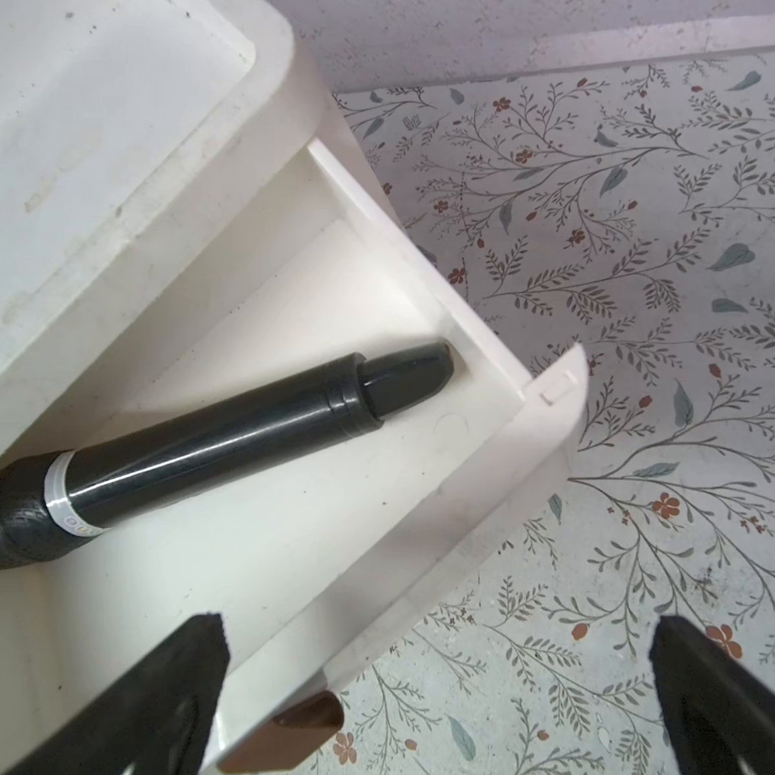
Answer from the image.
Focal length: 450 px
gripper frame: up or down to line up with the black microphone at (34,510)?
Move the gripper down.
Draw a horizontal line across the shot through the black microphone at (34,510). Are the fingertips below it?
Yes.
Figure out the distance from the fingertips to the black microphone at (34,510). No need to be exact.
Estimated at 19 centimeters.
